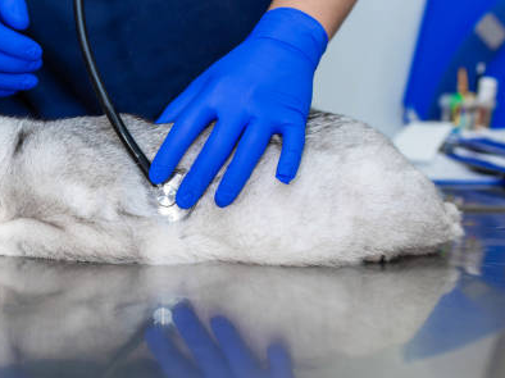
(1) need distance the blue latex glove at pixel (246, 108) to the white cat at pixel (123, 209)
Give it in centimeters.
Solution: 12.5 centimeters
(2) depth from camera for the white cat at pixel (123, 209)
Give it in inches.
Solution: 28.2 inches
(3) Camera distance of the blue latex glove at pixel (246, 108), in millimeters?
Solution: 733 millimeters
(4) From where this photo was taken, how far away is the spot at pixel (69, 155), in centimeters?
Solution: 74.1 centimeters
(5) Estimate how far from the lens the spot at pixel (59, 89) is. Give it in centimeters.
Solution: 90.7 centimeters
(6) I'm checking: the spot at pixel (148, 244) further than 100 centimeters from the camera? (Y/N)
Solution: N
